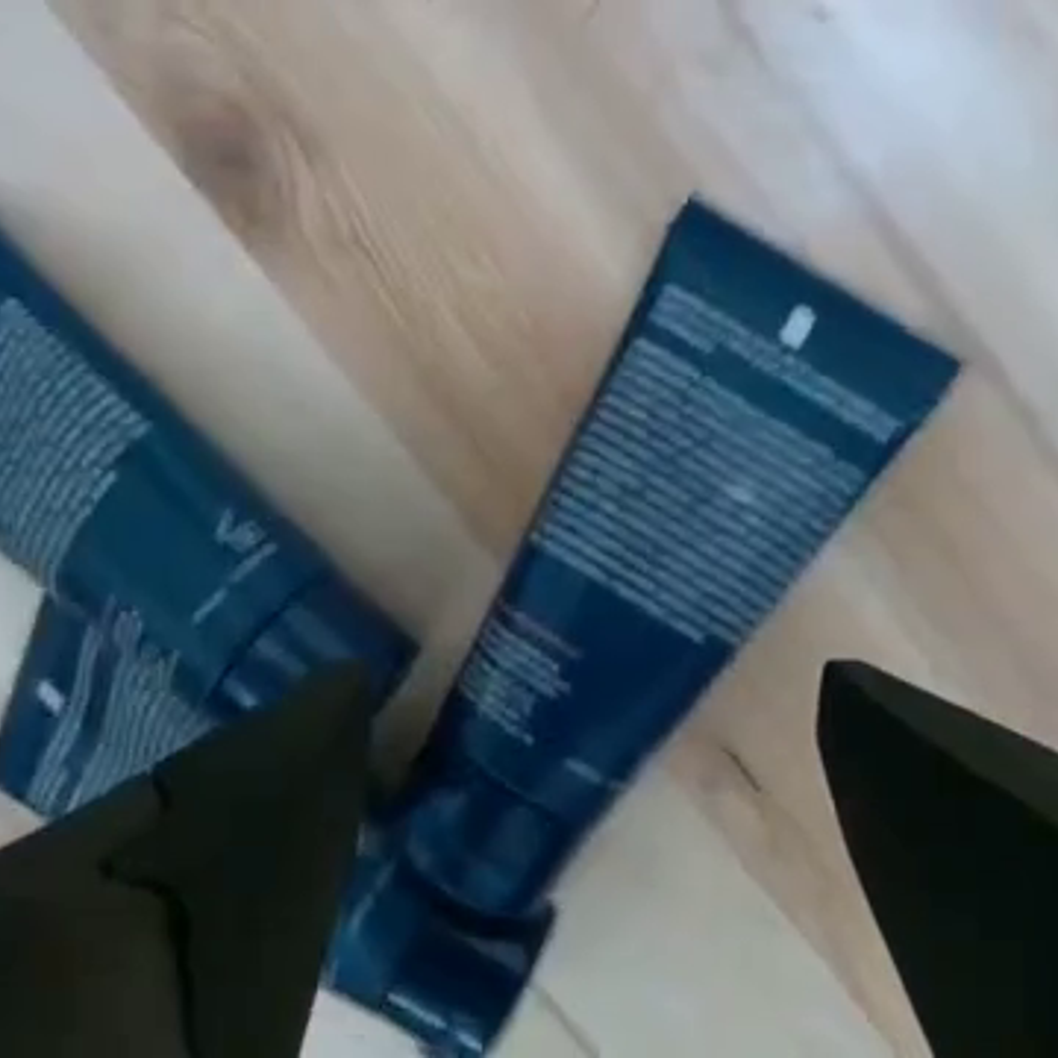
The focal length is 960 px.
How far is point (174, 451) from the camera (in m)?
0.137
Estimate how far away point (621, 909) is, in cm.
16.3
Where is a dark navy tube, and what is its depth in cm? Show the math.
Location: (771, 392)
Edges: (376, 1007), (825, 282)
Size in pixels = sqrt((825 - 376)**2 + (1007 - 282)**2) = 853 px
Actual size ~ 12.0 cm
Depth = focal length * actual size / size in pixels = 960 * 12.0 / 853 = 13.5 cm
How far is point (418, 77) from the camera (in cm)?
13.6
